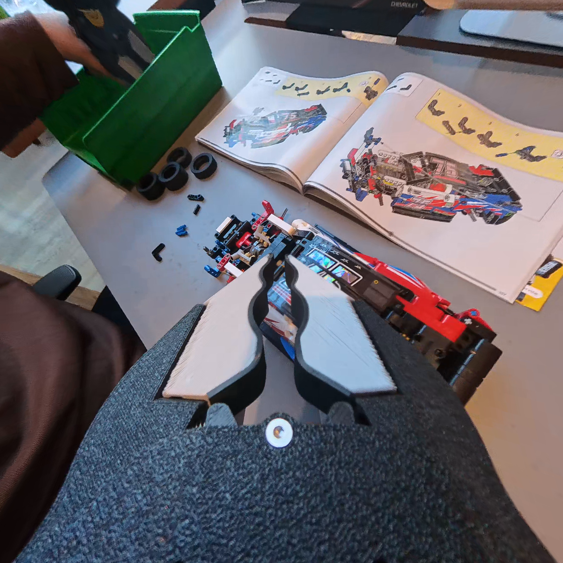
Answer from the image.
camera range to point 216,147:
38.3 centimeters.
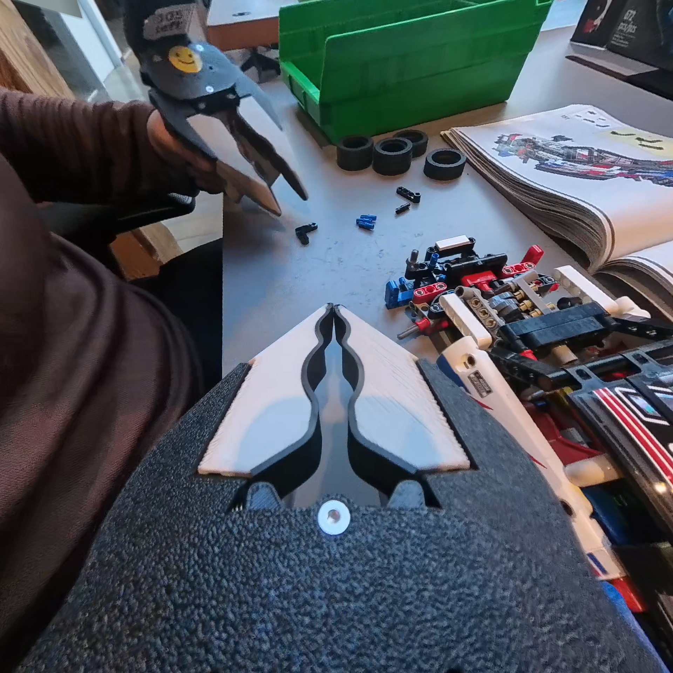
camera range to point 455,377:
14.3 centimeters.
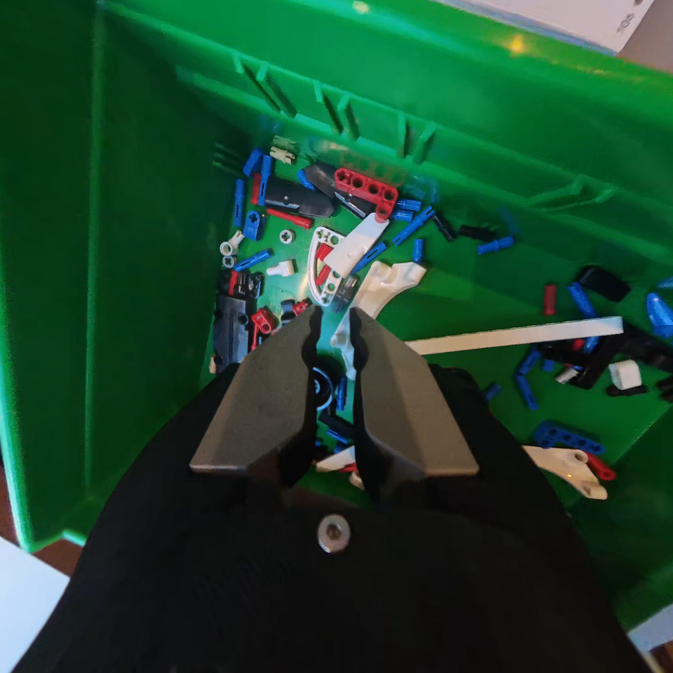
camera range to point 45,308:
9.5 centimeters.
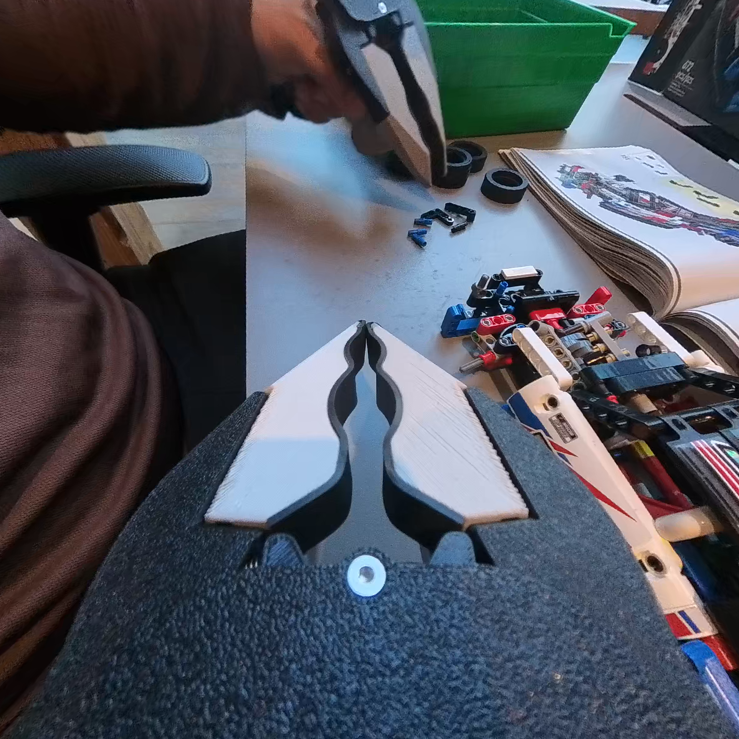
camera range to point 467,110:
37.1 centimeters.
